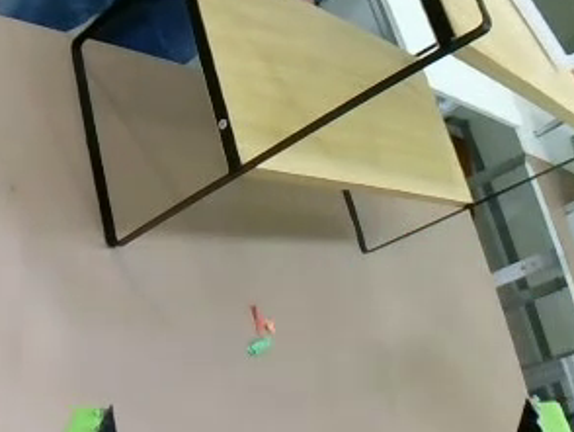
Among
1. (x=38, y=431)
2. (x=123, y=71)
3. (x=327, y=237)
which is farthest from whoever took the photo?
(x=327, y=237)

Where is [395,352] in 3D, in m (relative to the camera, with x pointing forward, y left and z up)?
(0.903, -0.142, -0.179)

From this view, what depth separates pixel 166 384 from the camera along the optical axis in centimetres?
60.1

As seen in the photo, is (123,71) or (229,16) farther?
(123,71)

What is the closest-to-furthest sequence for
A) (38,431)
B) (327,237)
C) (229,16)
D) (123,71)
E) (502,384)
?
1. (38,431)
2. (229,16)
3. (123,71)
4. (327,237)
5. (502,384)

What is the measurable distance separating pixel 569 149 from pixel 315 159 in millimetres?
1821

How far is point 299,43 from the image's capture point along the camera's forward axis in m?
0.636

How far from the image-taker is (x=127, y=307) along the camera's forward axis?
1.981 ft

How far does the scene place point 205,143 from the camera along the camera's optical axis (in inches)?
30.99

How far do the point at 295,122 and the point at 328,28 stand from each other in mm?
169

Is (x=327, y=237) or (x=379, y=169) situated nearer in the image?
(x=379, y=169)

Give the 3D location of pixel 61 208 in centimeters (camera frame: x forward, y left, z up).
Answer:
(59.5, 19.8, 0.8)

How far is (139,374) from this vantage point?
0.581 m

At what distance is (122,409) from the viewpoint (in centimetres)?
54.9

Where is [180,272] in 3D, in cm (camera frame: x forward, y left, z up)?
(67.5, 10.3, -5.4)

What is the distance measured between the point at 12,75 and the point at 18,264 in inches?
7.49

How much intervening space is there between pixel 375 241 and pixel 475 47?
0.554 meters

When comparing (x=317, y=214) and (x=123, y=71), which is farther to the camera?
(x=317, y=214)

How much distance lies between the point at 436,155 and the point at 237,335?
29.8 cm

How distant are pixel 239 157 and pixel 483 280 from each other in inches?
33.38

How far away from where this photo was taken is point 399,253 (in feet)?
3.394

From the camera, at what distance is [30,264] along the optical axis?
1.787 ft

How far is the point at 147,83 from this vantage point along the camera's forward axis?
0.758m
